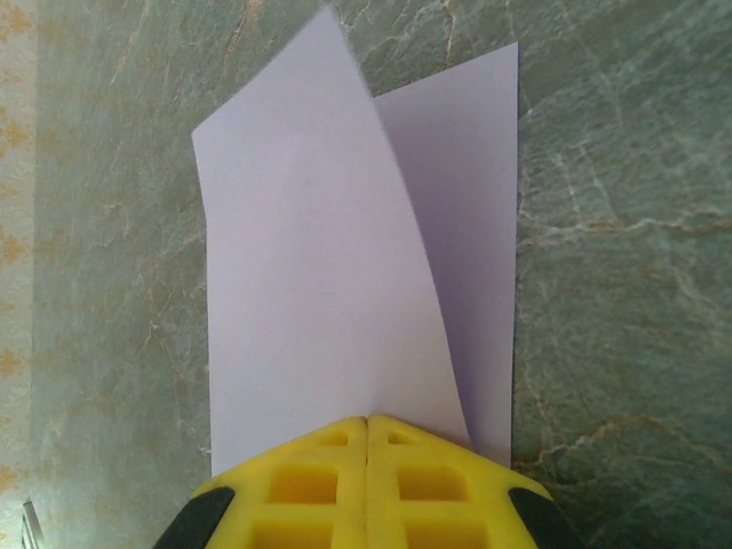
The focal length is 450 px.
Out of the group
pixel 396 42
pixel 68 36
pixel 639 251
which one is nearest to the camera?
pixel 639 251

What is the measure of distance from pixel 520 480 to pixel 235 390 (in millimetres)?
104

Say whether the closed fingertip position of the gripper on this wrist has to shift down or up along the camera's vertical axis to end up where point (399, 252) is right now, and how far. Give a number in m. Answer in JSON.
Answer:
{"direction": "up", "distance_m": 0.039}

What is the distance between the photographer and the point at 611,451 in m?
0.065

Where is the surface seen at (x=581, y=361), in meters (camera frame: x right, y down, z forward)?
(0.033, 0.014, 0.069)

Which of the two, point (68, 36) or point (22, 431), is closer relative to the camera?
point (68, 36)

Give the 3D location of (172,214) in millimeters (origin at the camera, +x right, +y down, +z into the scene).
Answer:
(-88, -25, 197)

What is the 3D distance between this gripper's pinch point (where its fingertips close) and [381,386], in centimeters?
1.1

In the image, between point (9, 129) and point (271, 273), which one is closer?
point (271, 273)

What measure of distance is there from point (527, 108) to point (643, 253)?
0.101 feet

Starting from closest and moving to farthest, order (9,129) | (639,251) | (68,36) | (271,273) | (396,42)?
(639,251)
(396,42)
(271,273)
(68,36)
(9,129)

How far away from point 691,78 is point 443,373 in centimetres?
6.0

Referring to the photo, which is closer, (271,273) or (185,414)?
(271,273)

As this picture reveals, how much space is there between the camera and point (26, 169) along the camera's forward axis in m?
0.548

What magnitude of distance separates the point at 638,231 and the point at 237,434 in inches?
5.12

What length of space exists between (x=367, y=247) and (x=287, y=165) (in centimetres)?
3.8

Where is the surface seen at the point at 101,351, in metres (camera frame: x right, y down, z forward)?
(-0.174, 0.052, 0.287)

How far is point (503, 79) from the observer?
0.259ft

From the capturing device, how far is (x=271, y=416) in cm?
12.9

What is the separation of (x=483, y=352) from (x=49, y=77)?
0.572m

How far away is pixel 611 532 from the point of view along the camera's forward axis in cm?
6.5

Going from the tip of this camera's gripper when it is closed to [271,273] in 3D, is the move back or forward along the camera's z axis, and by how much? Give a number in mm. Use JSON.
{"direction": "forward", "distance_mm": 35}

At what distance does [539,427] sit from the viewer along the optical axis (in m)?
0.073

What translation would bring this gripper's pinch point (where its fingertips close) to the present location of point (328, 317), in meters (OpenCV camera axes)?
(-0.011, -0.024, 0.015)

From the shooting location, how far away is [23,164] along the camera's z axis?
1.793 feet

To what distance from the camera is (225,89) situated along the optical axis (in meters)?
0.160

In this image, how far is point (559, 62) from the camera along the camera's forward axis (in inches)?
2.82
